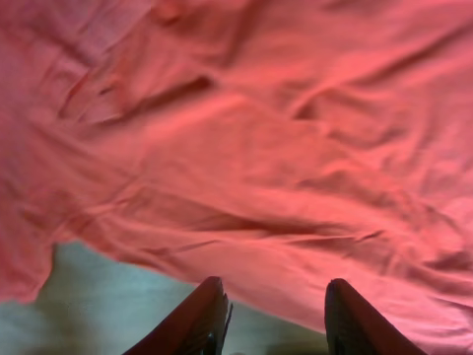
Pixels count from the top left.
How far sideways must you move the gripper to be aligned with the wrinkled cloth @ x=306, y=148?
(1) 2 centimeters to the left
(2) 2 centimeters to the right
Answer: 2
How far is the wrinkled cloth @ x=306, y=148 in front of your fingers, counting only the gripper's forward direction?
(1) 15 centimeters
(2) 24 centimeters
Answer: 1
